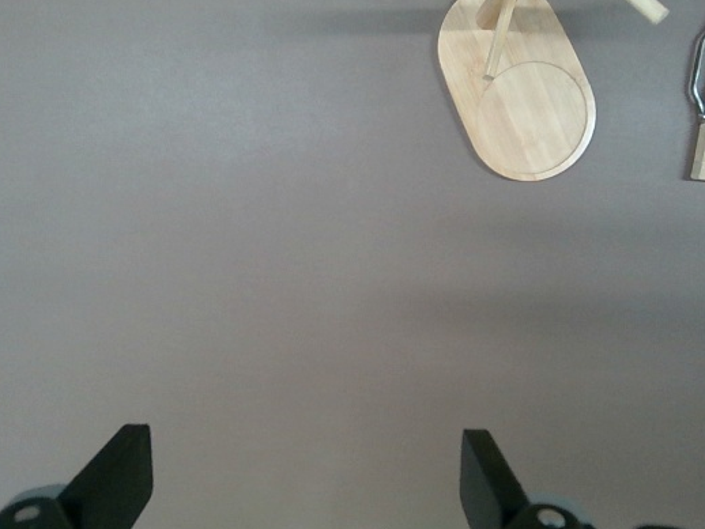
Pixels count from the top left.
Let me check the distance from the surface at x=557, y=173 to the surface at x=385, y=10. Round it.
About 26 centimeters.
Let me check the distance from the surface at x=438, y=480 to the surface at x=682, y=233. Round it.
About 42 centimeters.
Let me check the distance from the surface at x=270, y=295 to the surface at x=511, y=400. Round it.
About 32 centimeters.
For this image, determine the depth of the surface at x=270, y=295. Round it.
About 65 centimeters.
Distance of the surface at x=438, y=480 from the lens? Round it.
About 69 centimeters.
